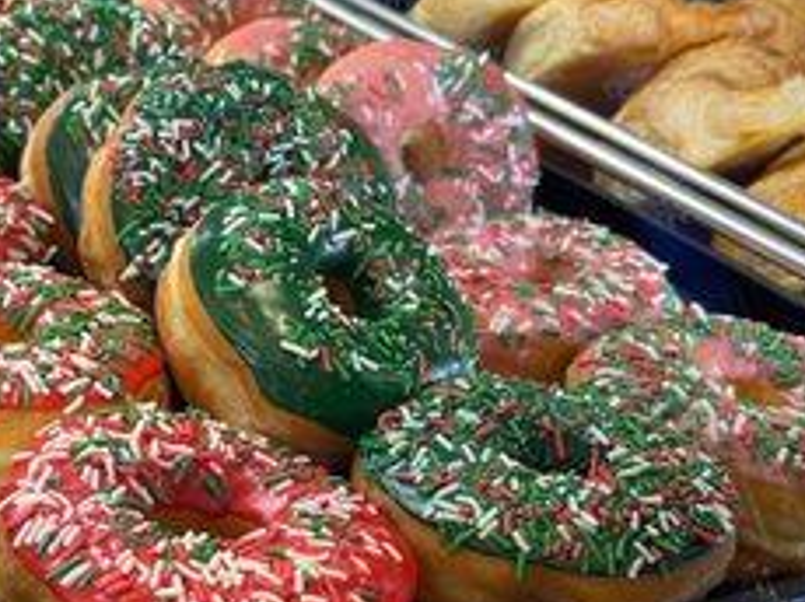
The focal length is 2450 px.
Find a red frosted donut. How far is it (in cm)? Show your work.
Location: (551, 288)
Edge pixels: (453, 281), (673, 295)
Size in the image = sqrt((673 - 453)^2 + (295 - 281)^2) = 220 px
Physical size ≈ 6.6 cm
Depth = focal length * physical size / size in the image = 2450 * 6.6 / 220 = 73.5 cm
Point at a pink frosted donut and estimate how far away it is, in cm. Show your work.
Location: (439, 131)
Edge pixels: (351, 50), (526, 208)
Size in the image = sqrt((526 - 351)^2 + (208 - 50)^2) = 236 px
Physical size ≈ 7.6 cm
Depth = focal length * physical size / size in the image = 2450 * 7.6 / 236 = 78.9 cm
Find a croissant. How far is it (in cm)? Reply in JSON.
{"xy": [785, 92], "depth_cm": 86.9}
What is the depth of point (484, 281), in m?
0.737
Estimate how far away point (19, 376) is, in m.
0.649
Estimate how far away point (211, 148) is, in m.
0.721
